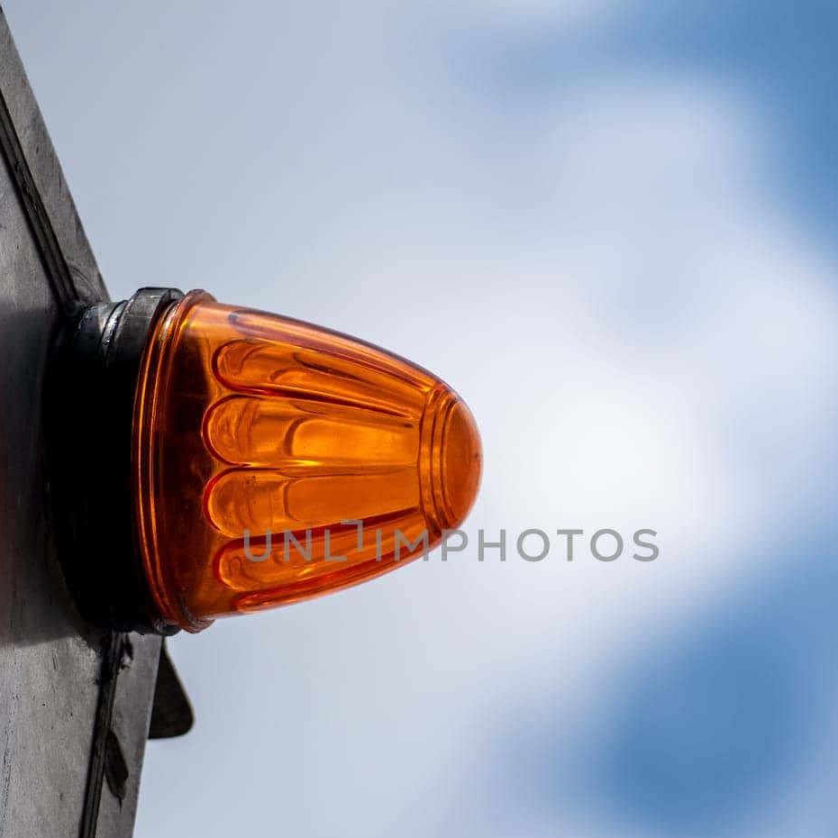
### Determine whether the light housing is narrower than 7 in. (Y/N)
Y.

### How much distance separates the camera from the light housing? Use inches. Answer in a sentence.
I'd estimate 20.1 in.

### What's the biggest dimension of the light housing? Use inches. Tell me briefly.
About 4.0 in, I think.

